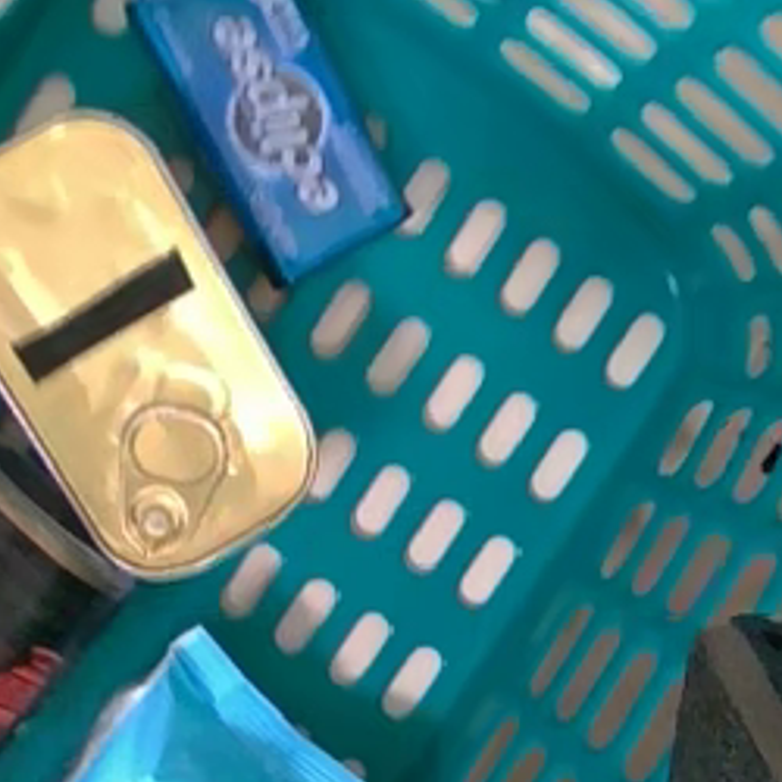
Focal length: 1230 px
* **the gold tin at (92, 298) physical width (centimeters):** 6
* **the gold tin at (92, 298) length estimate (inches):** 4
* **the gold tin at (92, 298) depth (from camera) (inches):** 11
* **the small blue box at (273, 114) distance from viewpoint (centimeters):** 29
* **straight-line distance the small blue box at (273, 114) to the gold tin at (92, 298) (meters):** 0.07
